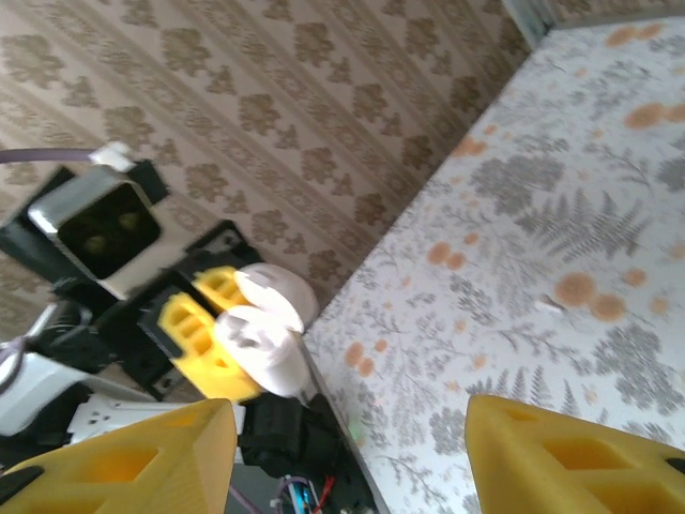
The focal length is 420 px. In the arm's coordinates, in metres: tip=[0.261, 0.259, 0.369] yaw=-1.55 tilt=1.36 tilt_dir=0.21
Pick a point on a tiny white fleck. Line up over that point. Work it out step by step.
Tiny white fleck: at (549, 307)
Where the gripper would land: below the picture
Offset right in the picture ≈ -0.010 m
Offset up in the picture ≈ 0.257 m
Picture right, in the arm's axes = (cos(yaw), sin(yaw)) = (cos(-1.55), sin(-1.55)) = (0.021, -1.000)
Picture up, in the arm's axes = (-sin(yaw), cos(yaw)) = (1.000, 0.021)
Move = offset right × picture right + offset up × picture up = -0.010 × (0.021, -1.000) + 0.257 × (1.000, 0.021) = (0.257, 0.015) m
Target = tip + move = (0.261, 0.259) + (0.257, 0.015) = (0.518, 0.274) m
Distance to move = √(0.257² + 0.015²) = 0.257 m
Lined up to begin with (within 0.02 m)? 0.257 ≥ 0.02, so no
